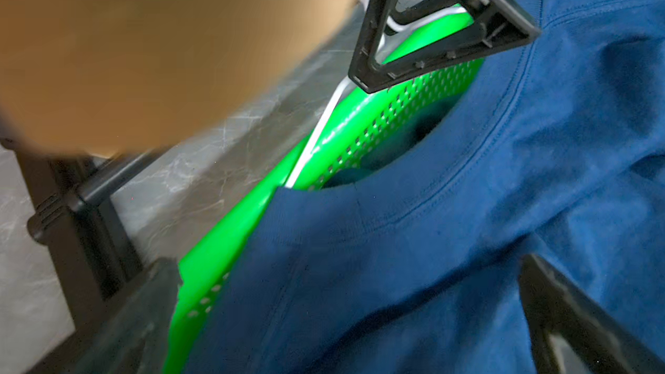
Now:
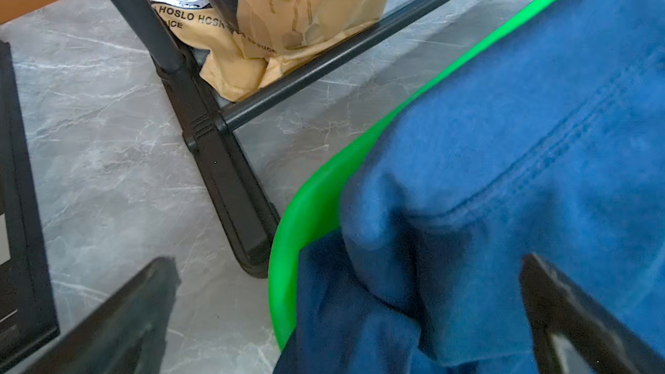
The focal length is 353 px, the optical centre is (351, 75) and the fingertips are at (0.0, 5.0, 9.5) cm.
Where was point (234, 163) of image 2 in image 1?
[96, 251]
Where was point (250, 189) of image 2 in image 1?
[114, 283]
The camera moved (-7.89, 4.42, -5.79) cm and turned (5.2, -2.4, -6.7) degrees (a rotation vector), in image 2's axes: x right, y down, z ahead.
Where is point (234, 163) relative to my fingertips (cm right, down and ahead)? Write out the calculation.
In image 1: (96, 251)
Lens distortion: small
With the camera's turn undone = (96, 251) rotated by (-5.2, 2.4, 6.7) degrees = (86, 255)
Parallax in x = 86 - 234 = -148 px
Pixels from centre = 86 - 351 = -265 px
Depth = (focal length * move right - pixels from centre * move ahead) / parallax = (353 * (-7.89) - (-265) * (-5.79)) / (-148) = (-2785.17 - 1534.35) / (-148) = -4319.52 / (-148) = 29.2 cm
Right of the camera ~ -9.6 cm
Down from the camera ~ 6.8 cm
Offset = (right, down, depth) - fingertips = (-9.6, 6.8, 29.2) - (0.0, 5.0, 9.5) = (-9.6, 1.8, 19.7) cm
Would the fingertips close on that exact spot? no
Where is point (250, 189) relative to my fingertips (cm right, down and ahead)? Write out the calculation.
In image 1: (114, 283)
Lens distortion: small
With the camera's turn undone = (114, 283) rotated by (-5.2, 2.4, 6.7) degrees = (98, 292)
Parallax in x = 98 - 250 = -152 px
Pixels from centre = 98 - 351 = -253 px
Depth = (focal length * move right - pixels from centre * move ahead) / parallax = (353 * (-7.89) - (-253) * (-5.79)) / (-152) = (-2785.17 - 1464.87) / (-152) = -4250.04 / (-152) = 28.0 cm
Right of the camera ~ -8.0 cm
Down from the camera ~ 8.4 cm
Offset = (right, down, depth) - fingertips = (-8.0, 8.4, 28.0) - (0.0, 5.0, 9.5) = (-8.0, 3.4, 18.5) cm
Would the fingertips close on that exact spot? no
